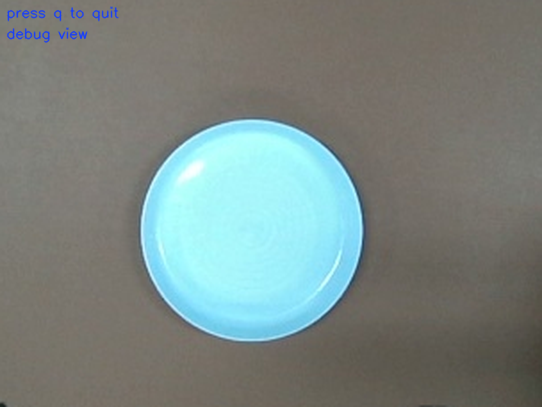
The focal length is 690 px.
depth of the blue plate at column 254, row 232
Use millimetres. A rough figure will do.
The range from the camera to the blue plate at column 254, row 232 is 595 millimetres.

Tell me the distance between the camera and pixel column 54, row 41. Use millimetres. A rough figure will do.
The camera's distance to pixel column 54, row 41 comes out to 591 millimetres.

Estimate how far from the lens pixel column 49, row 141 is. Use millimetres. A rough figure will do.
Pixel column 49, row 141 sits 592 millimetres from the camera.

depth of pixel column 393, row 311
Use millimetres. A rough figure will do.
Pixel column 393, row 311 has a depth from the camera of 608 millimetres.

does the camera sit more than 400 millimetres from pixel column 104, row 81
yep

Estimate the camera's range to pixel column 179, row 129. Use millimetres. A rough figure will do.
Measured from the camera, pixel column 179, row 129 is 597 millimetres away.

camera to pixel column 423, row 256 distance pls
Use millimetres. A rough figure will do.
The distance between the lens and pixel column 423, row 256 is 608 millimetres.

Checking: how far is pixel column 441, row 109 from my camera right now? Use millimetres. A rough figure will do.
Measured from the camera, pixel column 441, row 109 is 606 millimetres away.

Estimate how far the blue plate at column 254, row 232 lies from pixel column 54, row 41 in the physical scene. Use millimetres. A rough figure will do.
The direct distance between pixel column 54, row 41 and the blue plate at column 254, row 232 works out to 239 millimetres.

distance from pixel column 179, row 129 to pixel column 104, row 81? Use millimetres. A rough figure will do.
The actual distance between pixel column 179, row 129 and pixel column 104, row 81 is close to 77 millimetres.

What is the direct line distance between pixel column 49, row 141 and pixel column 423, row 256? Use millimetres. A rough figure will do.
The segment joining pixel column 49, row 141 and pixel column 423, row 256 has a length of 340 millimetres.

